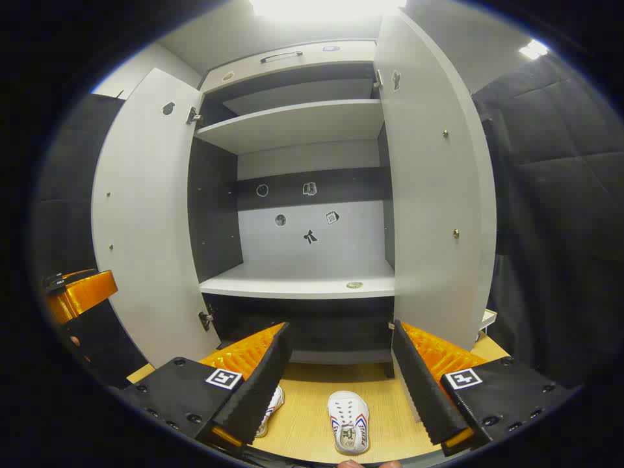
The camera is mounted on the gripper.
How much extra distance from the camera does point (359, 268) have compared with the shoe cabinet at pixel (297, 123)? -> 3.5 inches.
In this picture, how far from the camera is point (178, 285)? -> 14.9 inches.
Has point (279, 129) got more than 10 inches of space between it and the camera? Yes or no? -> Yes.
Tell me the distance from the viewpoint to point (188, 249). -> 17.2 inches.
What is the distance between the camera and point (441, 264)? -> 6.4 inches.
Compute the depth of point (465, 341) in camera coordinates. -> 4.2 inches.
